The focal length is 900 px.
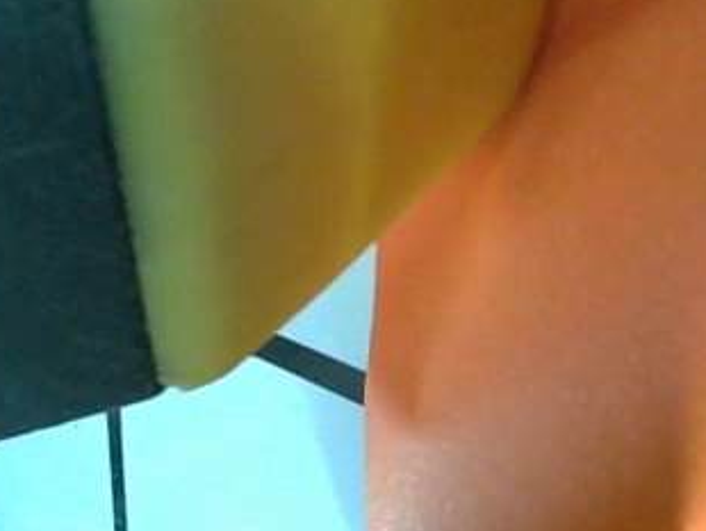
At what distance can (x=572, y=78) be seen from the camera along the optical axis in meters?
0.072

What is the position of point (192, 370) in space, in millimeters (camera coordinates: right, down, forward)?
(-11, 7, 61)

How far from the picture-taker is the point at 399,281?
8.4cm

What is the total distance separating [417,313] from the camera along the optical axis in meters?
0.083

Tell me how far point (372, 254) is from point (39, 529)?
106 millimetres

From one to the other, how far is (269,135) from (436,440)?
40 millimetres

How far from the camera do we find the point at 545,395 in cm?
7.4

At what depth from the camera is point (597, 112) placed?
0.071 metres

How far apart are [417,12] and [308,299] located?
2.0 centimetres

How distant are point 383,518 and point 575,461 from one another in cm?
2.3

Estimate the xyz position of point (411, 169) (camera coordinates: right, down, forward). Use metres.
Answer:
(0.004, -0.007, 0.067)

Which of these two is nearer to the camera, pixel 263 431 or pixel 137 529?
pixel 263 431

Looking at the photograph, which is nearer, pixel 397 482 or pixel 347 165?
pixel 347 165

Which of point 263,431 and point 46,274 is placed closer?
point 46,274

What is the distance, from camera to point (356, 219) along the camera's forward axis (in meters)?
0.064

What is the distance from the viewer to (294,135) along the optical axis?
0.055 meters

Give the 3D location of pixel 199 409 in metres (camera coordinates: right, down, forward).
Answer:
(-0.020, 0.019, 0.118)

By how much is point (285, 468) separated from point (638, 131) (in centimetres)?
6.0

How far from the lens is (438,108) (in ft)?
0.216

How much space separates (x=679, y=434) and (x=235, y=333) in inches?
1.34

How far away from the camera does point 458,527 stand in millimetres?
82

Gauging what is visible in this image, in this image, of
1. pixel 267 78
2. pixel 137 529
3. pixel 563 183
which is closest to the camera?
pixel 267 78

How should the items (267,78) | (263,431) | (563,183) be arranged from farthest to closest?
(263,431) > (563,183) > (267,78)
